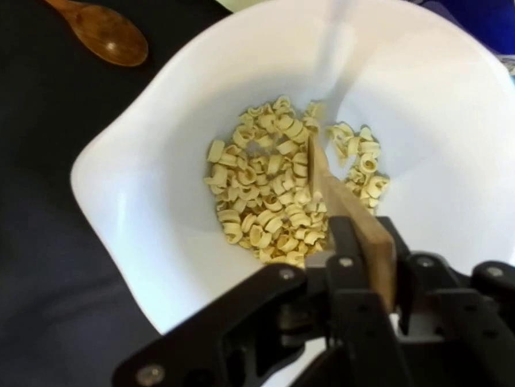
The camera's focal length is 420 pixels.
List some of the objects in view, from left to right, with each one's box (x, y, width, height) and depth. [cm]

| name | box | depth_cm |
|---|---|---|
| wooden spoon | [45, 0, 103, 67] | 35.8 |
| small pasta piece | [207, 140, 18, 23] | 37.6 |
| small pasta piece | [218, 153, 19, 14] | 38.9 |
| small pasta piece | [223, 223, 20, 21] | 39.9 |
| small pasta piece | [237, 166, 20, 20] | 40.2 |
| small pasta piece | [262, 194, 21, 18] | 41.5 |
| small pasta piece | [266, 154, 16, 21] | 40.6 |
| small pasta piece | [276, 140, 23, 15] | 40.5 |
| small pasta piece | [276, 236, 23, 17] | 41.8 |
| small pasta piece | [289, 213, 22, 14] | 41.8 |
| small pasta piece | [359, 154, 18, 21] | 41.6 |
| small pasta piece | [366, 175, 23, 24] | 41.7 |

